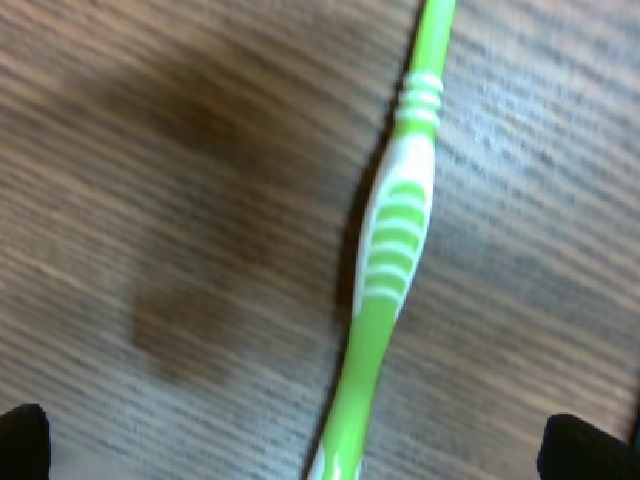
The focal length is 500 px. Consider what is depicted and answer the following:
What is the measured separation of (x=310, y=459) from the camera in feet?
0.405

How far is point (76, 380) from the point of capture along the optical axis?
0.399ft

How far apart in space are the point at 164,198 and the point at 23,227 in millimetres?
36

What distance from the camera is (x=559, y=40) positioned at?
10.9 centimetres

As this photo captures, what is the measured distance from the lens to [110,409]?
123mm

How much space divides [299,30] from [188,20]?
2.4cm

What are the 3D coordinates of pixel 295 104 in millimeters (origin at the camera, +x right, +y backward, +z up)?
(-6, -111, 30)

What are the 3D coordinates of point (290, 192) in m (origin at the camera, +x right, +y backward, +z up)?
(-0.007, -0.114, 0.011)

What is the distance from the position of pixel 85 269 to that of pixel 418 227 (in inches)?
3.08

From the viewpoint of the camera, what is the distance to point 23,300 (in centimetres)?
11.9

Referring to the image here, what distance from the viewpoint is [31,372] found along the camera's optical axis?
122 millimetres

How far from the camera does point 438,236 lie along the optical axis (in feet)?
0.378

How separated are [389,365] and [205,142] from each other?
6.7 centimetres

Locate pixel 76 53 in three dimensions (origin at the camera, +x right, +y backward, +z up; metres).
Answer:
(-0.055, -0.111, 0.042)

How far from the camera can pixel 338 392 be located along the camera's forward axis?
11.6cm

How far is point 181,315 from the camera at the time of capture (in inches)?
4.67

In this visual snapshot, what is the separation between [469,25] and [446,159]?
2.8 centimetres

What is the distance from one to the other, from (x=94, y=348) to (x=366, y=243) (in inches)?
2.83
